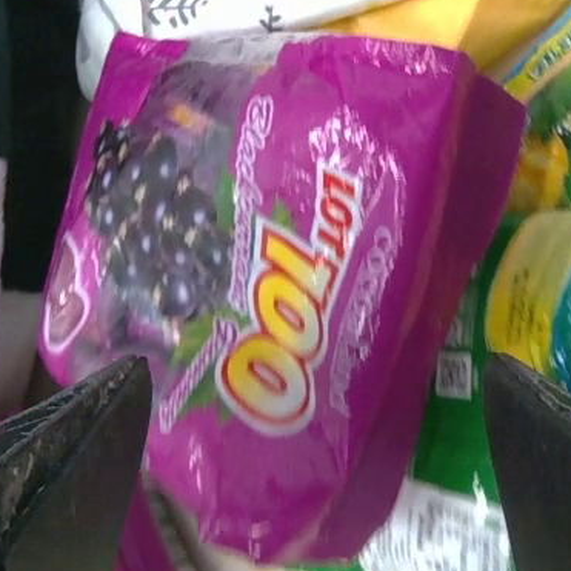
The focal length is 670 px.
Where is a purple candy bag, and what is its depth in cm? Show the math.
Position in the image: (294, 165)
Endpoints: (188, 509), (335, 37)
Span in pixels = sqrt((335 - 188)**2 + (509 - 37)**2) = 494 px
True span ~ 12.5 cm
Depth = focal length * true span / span in pixels = 670 * 12.5 / 494 = 17.0 cm
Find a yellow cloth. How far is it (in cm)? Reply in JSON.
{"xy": [490, 11], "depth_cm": 21.3}
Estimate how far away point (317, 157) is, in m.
0.16
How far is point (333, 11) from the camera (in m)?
0.24
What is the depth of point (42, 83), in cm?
28.9
